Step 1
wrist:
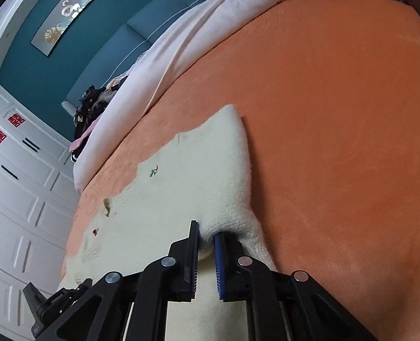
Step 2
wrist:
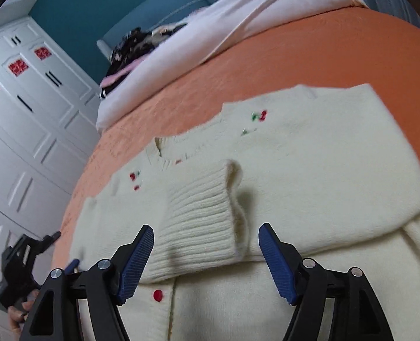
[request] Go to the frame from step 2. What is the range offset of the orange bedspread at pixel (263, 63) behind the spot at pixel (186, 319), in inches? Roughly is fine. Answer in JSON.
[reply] {"estimate_in": 9}
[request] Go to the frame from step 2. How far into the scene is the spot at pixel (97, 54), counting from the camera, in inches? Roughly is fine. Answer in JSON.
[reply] {"estimate_in": 52}
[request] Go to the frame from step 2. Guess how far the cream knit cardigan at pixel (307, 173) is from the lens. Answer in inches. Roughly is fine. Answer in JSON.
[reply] {"estimate_in": 5}
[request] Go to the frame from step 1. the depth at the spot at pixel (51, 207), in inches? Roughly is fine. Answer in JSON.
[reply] {"estimate_in": 43}
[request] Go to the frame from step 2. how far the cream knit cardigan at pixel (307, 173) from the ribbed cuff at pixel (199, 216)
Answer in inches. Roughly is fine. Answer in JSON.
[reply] {"estimate_in": 4}
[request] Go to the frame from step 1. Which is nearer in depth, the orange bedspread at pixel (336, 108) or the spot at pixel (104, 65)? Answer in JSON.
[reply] {"estimate": "orange bedspread at pixel (336, 108)"}
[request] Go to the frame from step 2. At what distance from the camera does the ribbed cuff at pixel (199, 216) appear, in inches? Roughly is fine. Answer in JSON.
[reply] {"estimate_in": 5}
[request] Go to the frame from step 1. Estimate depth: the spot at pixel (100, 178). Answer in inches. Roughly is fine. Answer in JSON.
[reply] {"estimate_in": 26}
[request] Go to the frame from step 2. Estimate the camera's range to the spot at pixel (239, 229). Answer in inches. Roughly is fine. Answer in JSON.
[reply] {"estimate_in": 5}
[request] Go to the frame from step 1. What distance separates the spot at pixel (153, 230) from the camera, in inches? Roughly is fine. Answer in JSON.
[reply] {"estimate_in": 8}
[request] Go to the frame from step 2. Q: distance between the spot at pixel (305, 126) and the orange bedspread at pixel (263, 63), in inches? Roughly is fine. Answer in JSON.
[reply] {"estimate_in": 10}
